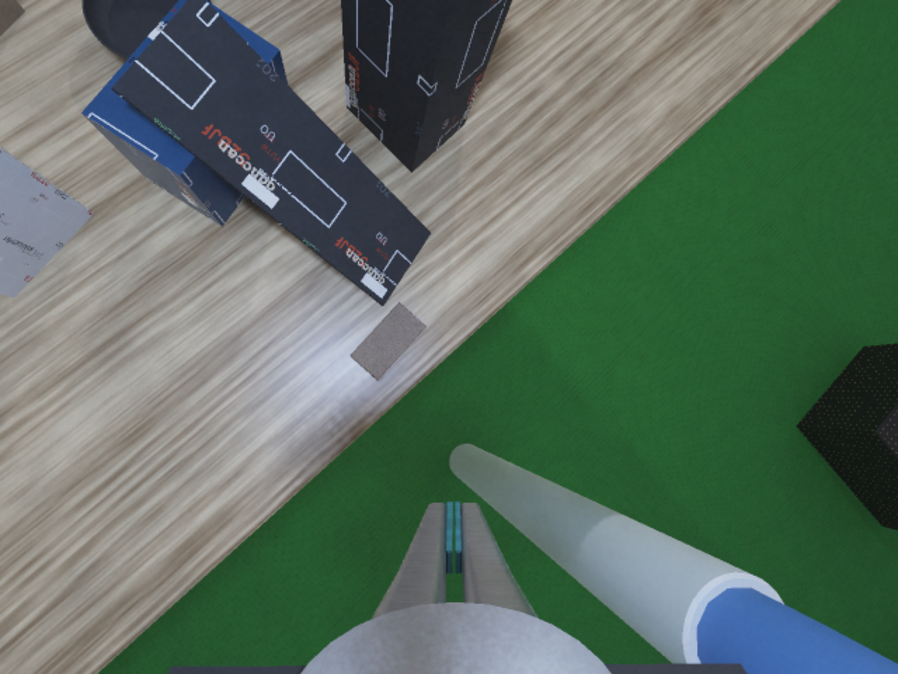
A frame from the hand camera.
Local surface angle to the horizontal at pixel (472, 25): 90°
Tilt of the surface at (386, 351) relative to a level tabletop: 0°
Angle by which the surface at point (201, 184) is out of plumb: 0°
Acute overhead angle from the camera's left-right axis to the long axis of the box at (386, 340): 49°
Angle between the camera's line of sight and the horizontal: 78°
